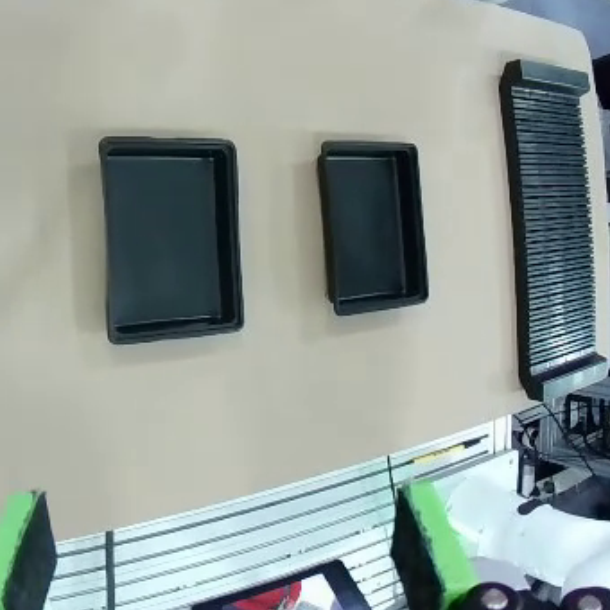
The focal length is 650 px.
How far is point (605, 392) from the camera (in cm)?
179.1
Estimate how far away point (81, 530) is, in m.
0.612
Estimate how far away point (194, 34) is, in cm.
63.1
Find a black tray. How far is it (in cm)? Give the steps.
Pixel: (169, 187)
Opposite edges: (167, 138), (175, 337)
Apparent span = sqrt((175 - 167)^2 + (337 - 138)^2) = 199 px
Physical span ≈ 19.1 cm
Distance from the camera = focal length * physical span / apparent span = 650 * 19.1 / 199 = 62.4 cm
